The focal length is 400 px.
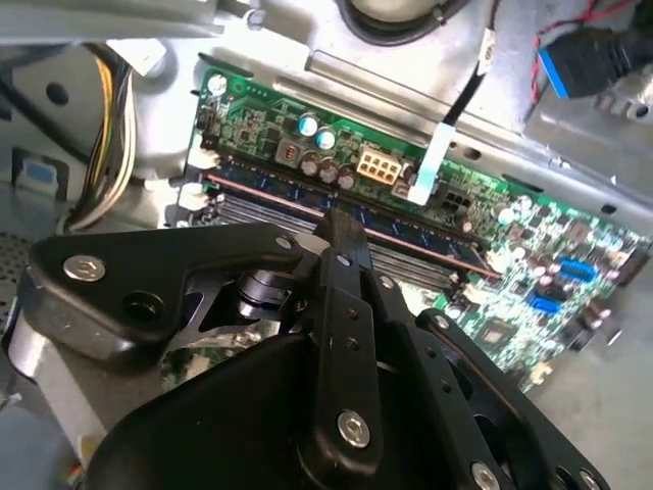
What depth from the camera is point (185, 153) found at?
19.9 centimetres

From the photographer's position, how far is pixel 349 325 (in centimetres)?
8.7

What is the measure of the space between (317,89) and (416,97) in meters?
0.048

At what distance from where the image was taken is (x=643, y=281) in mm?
216

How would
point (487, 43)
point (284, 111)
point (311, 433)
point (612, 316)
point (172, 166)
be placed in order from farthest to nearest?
point (612, 316)
point (172, 166)
point (284, 111)
point (487, 43)
point (311, 433)

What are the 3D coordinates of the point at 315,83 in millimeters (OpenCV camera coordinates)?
(-5, -74, 186)

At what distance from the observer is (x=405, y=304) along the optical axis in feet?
0.386

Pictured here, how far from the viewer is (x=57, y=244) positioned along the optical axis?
7.1 cm

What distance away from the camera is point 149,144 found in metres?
0.197

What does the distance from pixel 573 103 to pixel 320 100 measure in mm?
107

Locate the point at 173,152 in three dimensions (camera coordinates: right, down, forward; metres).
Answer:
(-0.075, -0.045, 0.199)

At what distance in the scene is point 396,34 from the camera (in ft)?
0.575

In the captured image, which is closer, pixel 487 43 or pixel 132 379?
pixel 132 379

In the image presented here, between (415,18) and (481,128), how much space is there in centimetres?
6.1

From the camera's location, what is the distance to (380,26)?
0.578ft

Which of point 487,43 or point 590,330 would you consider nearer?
point 487,43

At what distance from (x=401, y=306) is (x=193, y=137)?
125 millimetres

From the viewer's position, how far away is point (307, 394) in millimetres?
69

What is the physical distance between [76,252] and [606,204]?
24.4 centimetres

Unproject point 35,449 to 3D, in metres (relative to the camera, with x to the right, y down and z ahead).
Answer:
(-0.106, 0.075, 0.146)

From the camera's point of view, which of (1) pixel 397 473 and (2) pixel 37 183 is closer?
(1) pixel 397 473

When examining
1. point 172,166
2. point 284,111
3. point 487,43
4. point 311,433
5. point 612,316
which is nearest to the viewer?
point 311,433

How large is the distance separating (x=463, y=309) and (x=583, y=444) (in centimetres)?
10.5
